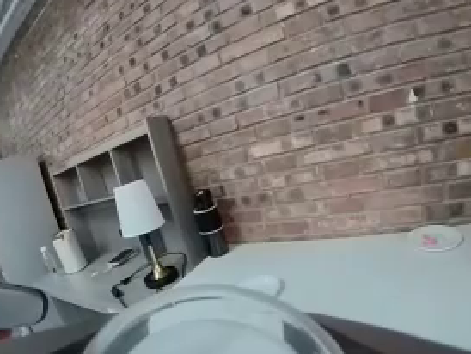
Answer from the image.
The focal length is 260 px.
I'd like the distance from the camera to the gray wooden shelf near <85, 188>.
Roughly 126.3 cm.
